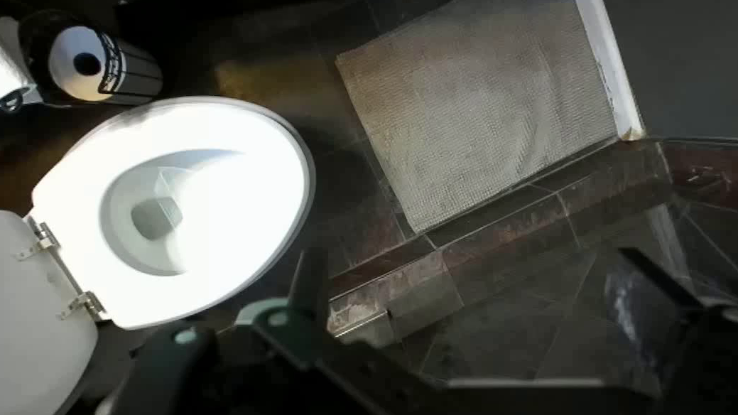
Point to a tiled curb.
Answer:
x=503, y=224
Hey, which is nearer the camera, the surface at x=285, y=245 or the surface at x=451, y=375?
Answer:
The surface at x=285, y=245.
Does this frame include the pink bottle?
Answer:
No.
